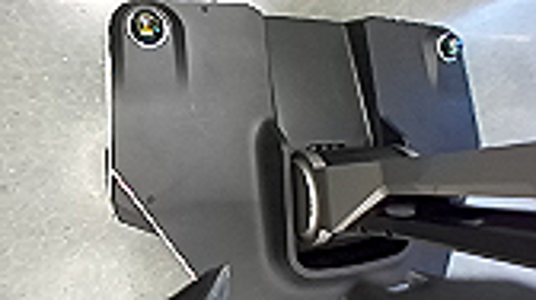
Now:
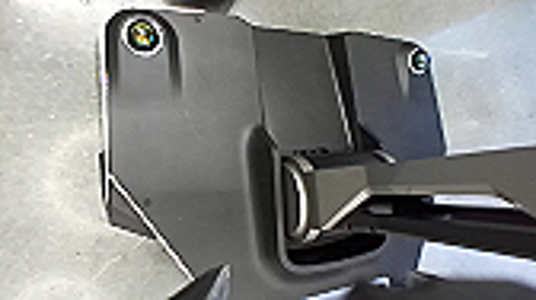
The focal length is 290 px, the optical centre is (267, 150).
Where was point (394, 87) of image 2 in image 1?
[420, 77]
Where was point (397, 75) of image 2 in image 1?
[424, 63]
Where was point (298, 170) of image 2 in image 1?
[308, 167]
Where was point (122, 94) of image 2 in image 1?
[127, 88]
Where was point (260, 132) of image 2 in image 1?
[269, 126]
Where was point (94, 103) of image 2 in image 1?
[109, 98]
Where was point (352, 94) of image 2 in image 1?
[372, 83]
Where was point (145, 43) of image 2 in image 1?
[149, 33]
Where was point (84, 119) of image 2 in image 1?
[100, 114]
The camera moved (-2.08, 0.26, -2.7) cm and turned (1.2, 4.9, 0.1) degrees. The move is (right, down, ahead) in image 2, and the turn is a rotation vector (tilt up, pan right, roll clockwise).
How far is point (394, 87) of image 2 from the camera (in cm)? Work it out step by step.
In image 1: (420, 77)
Lens distortion: small
Corrected for the turn = (420, 77) rotated by (-1.2, -4.9, -0.1) degrees = (389, 86)
Shift in x = 389 − 394 = -5 px, too small to triangulate
Depth by eye ≈ 60.0 cm
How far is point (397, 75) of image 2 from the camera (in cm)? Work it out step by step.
In image 1: (424, 63)
Lens distortion: small
Corrected for the turn = (424, 63) rotated by (-1.2, -4.9, -0.1) degrees = (392, 73)
Shift in x = 392 − 397 = -5 px, too small to triangulate
Depth by eye ≈ 60.9 cm
